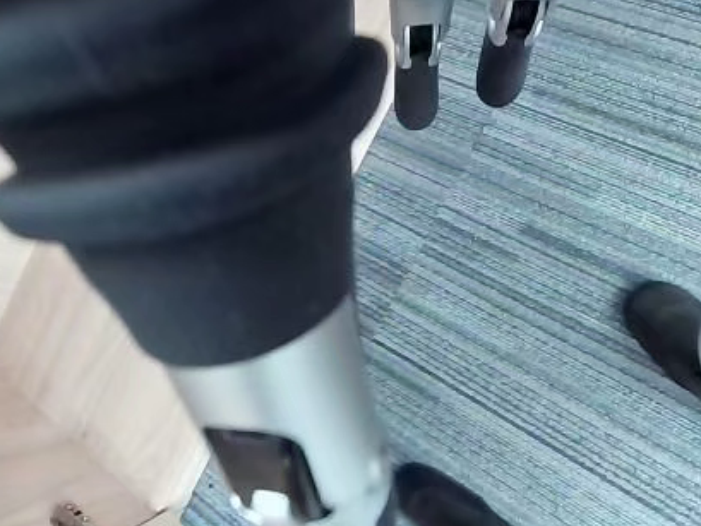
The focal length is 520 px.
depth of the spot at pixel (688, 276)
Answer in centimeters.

52.6 cm

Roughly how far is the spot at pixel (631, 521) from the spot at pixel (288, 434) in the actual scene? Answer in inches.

23.1 in

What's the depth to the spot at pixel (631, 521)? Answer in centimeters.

52.7 cm

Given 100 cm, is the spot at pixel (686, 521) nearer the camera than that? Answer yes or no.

yes

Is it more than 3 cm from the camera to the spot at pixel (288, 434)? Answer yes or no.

yes

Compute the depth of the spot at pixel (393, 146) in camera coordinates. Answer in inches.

24.8 in

